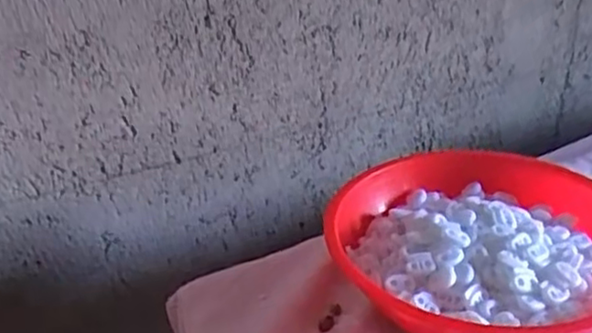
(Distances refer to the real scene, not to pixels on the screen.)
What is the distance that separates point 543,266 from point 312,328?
0.186 m

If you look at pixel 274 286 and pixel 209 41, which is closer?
pixel 274 286

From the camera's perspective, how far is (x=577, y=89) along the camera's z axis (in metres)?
1.034

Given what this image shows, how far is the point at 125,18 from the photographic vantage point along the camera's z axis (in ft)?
2.157

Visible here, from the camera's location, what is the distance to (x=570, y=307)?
46.2 centimetres

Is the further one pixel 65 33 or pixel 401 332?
pixel 65 33

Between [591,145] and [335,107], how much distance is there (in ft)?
1.044

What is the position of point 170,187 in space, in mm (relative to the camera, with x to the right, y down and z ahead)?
(-142, 24, 767)

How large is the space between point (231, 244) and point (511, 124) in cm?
46.8

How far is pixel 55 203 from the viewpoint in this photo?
711 mm

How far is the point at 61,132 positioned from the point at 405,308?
0.399m

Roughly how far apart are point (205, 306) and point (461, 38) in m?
0.506

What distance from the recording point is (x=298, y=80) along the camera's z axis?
2.569 ft

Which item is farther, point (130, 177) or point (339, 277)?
point (130, 177)

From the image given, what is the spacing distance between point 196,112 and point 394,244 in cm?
30.6

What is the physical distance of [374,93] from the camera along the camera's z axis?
850 millimetres

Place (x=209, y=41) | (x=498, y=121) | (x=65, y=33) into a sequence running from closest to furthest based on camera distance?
(x=65, y=33) → (x=209, y=41) → (x=498, y=121)

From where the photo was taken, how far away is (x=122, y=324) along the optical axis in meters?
0.860

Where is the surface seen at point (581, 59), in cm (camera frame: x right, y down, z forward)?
(43.3, -16.2, 100.5)

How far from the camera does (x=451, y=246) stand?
0.504 meters

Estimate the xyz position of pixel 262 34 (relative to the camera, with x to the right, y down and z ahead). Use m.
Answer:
(-0.037, -0.145, 0.738)

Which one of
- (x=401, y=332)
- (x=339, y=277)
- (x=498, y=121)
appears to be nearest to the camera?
(x=401, y=332)

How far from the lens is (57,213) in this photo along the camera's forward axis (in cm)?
71.9
